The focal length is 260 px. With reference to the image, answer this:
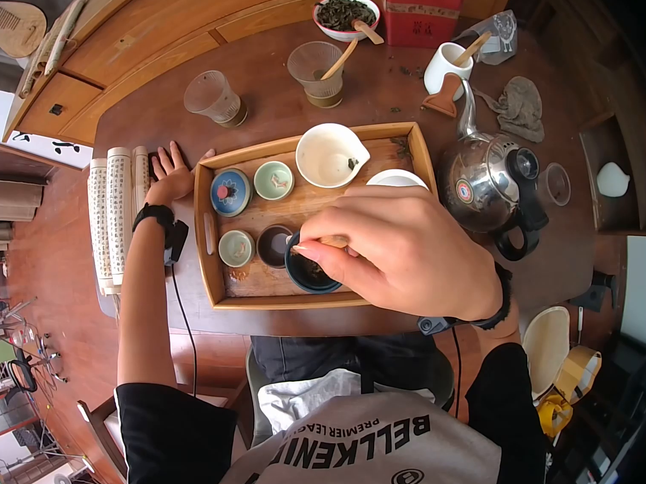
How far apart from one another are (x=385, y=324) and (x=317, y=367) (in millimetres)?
161

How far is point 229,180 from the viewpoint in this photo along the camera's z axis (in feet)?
1.21

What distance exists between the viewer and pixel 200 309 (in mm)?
442

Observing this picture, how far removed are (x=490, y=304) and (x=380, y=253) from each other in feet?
0.35

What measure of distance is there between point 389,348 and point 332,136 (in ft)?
1.24

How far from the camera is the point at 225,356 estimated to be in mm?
1101

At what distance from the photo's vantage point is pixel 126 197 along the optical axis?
15.17 inches

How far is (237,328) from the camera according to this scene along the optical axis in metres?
0.43

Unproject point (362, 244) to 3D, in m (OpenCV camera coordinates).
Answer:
(0.021, 0.001, 0.135)

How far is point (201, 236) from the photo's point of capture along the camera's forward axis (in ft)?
1.26

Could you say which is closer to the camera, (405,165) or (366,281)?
(366,281)

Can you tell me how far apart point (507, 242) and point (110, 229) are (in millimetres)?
662

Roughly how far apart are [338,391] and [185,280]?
35.8 centimetres

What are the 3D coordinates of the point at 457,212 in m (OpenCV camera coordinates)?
(0.192, -0.042, 0.335)

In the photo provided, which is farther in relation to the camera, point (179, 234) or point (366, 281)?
point (179, 234)

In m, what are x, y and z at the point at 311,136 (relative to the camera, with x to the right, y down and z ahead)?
(-0.011, -0.131, 0.308)

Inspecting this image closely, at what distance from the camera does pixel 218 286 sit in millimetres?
403

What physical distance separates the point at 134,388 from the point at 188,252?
29.9 centimetres

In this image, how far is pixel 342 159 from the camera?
14.81 inches

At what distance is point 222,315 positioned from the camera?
0.43 m
